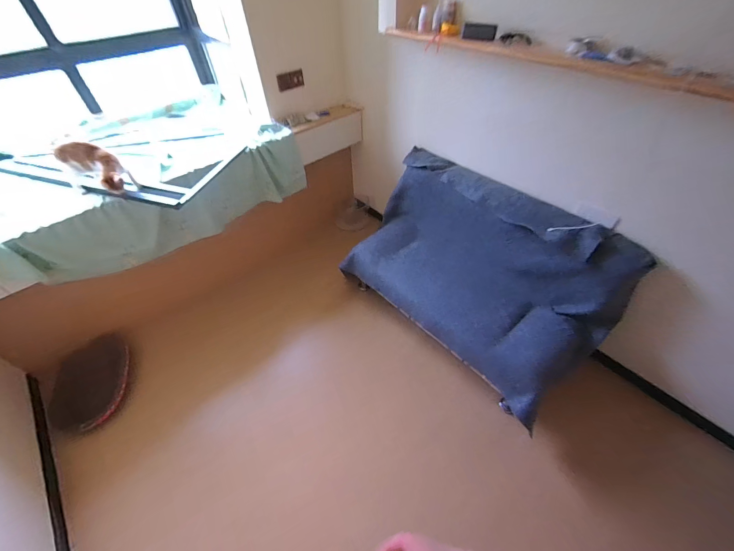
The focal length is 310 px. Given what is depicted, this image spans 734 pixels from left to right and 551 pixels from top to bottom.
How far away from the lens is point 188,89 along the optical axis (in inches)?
80.88

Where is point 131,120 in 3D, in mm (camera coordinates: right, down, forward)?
(-1393, -915, 1834)

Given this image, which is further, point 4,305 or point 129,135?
point 129,135

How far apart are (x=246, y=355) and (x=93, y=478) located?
849 mm

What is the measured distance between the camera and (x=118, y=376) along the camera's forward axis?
5.234 feet

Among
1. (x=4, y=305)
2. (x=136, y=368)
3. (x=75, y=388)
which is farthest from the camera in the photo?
(x=136, y=368)

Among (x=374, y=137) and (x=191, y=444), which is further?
(x=374, y=137)

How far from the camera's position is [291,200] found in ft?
6.503

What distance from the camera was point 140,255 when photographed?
159.9 centimetres

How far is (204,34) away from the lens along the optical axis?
72.80 inches

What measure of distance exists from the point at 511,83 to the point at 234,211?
1.566 m

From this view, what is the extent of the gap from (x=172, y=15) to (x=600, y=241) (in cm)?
257.9

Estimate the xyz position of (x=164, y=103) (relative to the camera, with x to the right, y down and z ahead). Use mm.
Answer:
(-1328, -1132, 2037)

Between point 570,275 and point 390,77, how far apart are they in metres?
1.463

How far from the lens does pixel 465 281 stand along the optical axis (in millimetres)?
1627

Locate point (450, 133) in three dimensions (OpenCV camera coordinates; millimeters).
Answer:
(519, -877, 1914)

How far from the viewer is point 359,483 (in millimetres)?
1909

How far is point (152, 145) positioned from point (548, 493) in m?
2.693

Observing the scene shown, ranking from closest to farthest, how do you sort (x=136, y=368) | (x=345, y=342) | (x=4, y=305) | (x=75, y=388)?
(x=4, y=305), (x=75, y=388), (x=136, y=368), (x=345, y=342)

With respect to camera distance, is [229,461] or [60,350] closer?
[60,350]

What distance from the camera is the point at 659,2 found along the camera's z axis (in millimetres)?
812

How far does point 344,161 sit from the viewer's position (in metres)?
2.242

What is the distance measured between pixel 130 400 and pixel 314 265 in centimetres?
123.6
